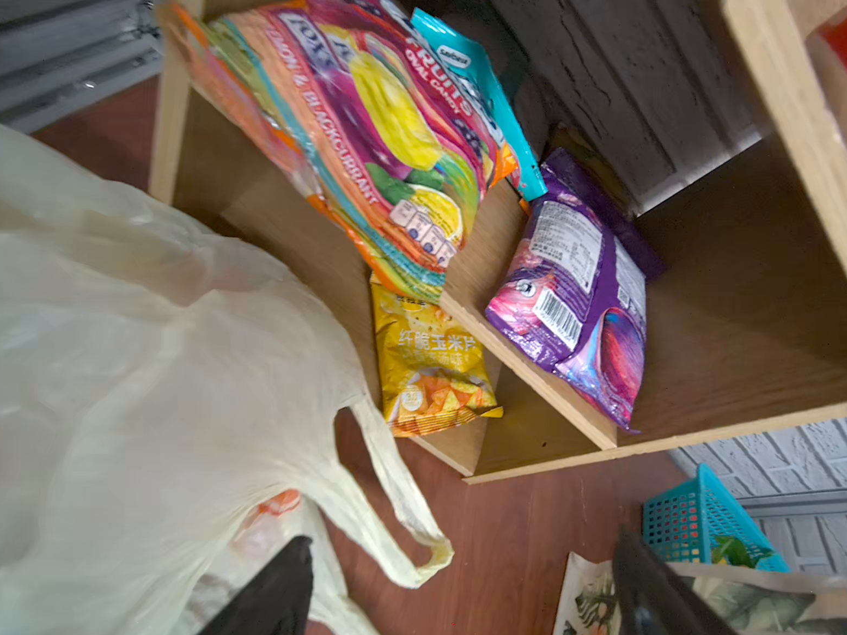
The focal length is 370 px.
Need the left-right offset of the purple snack packet seen at (579, 305) wrt the fingertips.
Answer: Right 7.5 cm
sideways move needed to align with the pale-yellow plastic bag seen at (120, 368)?
Answer: Left 11.9 cm
How much more forward travel do the fingers need to be level with the pale-yellow plastic bag seen at (120, 368)?
Answer: About 5.1 cm
What is the projected distance from the fingertips to the purple snack packet seen at (579, 305) along the approach direction?
Answer: About 15.3 cm
